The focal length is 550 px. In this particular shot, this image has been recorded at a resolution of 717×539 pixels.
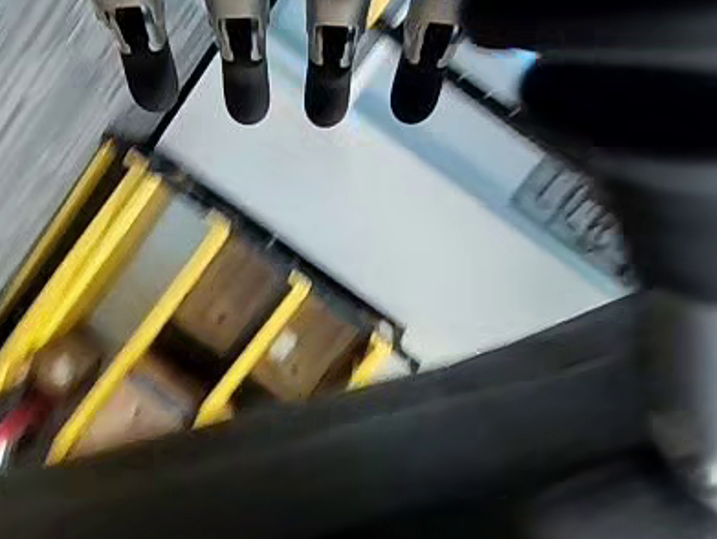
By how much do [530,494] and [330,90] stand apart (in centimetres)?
10.9

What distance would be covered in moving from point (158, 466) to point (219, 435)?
0.047 ft

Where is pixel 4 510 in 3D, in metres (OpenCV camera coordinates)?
(-0.072, 0.049, 0.109)

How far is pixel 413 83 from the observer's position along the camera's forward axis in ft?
0.48

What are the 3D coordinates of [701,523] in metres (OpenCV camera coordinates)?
(0.076, 0.056, 0.132)

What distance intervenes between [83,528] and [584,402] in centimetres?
11.2

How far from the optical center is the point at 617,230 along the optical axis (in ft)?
0.32

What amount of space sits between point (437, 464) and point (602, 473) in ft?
0.12

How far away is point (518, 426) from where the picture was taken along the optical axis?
0.13m

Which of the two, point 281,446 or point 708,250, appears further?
point 281,446

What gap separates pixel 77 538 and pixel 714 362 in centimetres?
12.4

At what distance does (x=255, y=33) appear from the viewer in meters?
0.14

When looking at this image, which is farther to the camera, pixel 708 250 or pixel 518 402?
pixel 518 402

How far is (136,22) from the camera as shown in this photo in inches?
4.90

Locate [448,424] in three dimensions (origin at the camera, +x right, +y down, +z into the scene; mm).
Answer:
(20, 35, 129)

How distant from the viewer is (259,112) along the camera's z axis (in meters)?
0.17

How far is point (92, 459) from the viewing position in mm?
121

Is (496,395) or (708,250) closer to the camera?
(708,250)

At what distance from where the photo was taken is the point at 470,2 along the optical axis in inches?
2.55

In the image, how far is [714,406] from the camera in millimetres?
113

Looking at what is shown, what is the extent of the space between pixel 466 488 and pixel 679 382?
0.155 ft
